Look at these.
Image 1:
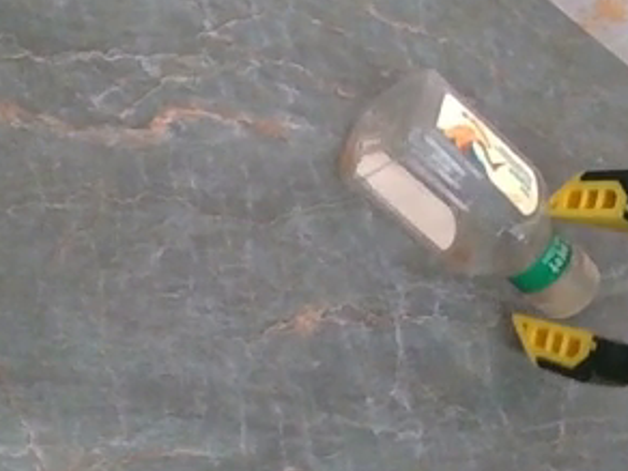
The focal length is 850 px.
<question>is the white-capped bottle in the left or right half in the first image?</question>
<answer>Right.</answer>
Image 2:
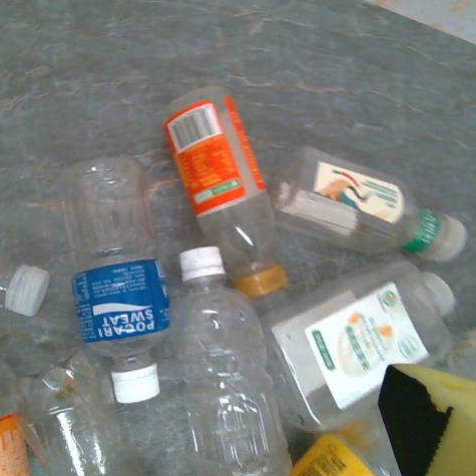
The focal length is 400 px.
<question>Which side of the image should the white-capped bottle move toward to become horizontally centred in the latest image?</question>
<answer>Left.</answer>
